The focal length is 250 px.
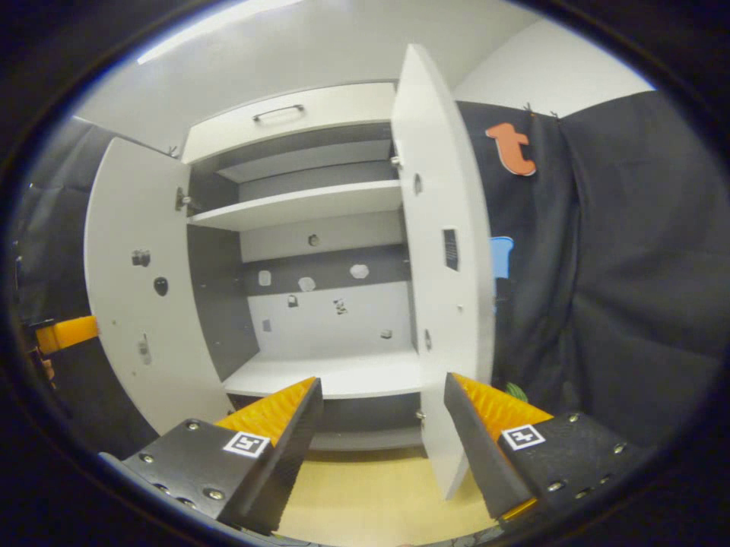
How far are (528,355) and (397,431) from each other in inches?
24.45

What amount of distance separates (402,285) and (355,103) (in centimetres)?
51.2

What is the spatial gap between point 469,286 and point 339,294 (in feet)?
1.66

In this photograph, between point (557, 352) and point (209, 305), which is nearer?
point (209, 305)

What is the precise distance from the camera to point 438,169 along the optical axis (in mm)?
203

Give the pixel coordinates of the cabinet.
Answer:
(316, 205)

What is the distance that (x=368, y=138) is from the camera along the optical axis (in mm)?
452

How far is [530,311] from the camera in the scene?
720mm

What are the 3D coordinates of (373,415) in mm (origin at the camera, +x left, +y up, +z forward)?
(-19, -451, 573)

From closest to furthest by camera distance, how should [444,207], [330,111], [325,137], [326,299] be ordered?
1. [444,207]
2. [330,111]
3. [325,137]
4. [326,299]

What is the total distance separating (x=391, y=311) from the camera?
2.156 ft

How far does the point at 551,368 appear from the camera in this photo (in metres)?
0.76

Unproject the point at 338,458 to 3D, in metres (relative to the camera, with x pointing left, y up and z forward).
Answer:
(0.095, -0.642, 0.534)

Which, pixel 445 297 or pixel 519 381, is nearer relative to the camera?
pixel 445 297

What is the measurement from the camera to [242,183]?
62.1 cm

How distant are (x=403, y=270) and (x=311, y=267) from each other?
0.819 feet

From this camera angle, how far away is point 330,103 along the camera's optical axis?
1.140 ft

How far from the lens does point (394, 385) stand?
478 millimetres
